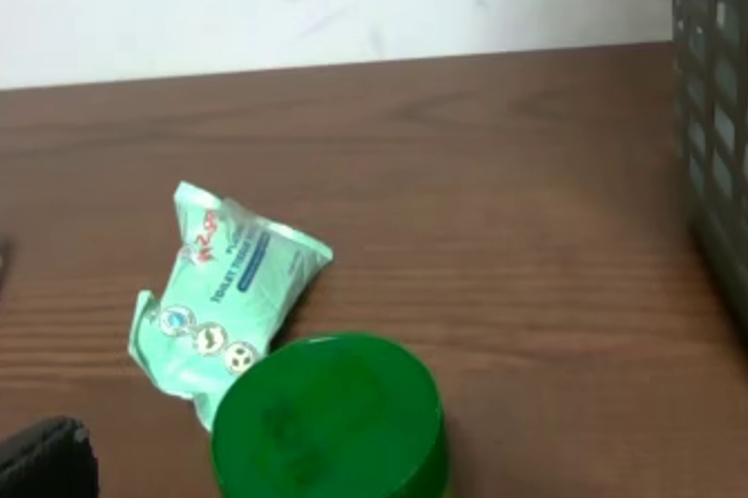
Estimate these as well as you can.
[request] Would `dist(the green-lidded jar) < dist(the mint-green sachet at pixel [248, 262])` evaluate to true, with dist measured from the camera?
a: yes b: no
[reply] a
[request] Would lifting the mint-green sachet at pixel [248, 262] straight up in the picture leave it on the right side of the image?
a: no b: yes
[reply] a
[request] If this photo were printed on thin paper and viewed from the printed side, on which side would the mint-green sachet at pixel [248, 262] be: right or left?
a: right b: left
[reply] b
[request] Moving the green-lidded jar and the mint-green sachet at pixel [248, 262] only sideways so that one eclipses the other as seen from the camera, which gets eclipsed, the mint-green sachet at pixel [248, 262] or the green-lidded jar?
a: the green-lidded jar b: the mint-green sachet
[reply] b
